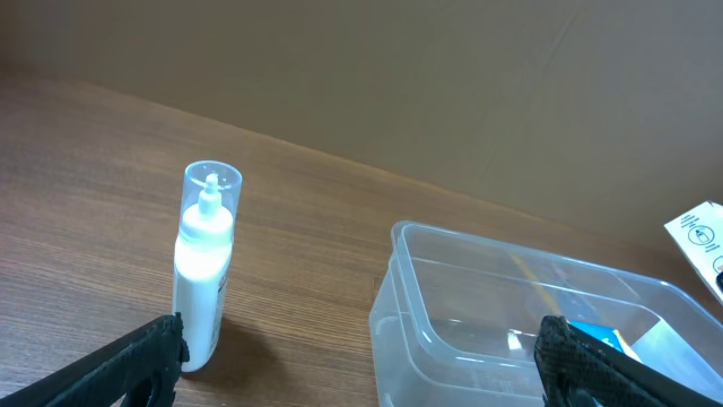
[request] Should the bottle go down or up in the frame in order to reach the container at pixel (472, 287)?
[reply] Down.
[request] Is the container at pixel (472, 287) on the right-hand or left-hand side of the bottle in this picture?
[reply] Right.
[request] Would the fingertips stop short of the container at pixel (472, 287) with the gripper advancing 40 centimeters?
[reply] Nope.
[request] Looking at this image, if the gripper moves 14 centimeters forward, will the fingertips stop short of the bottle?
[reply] Nope.
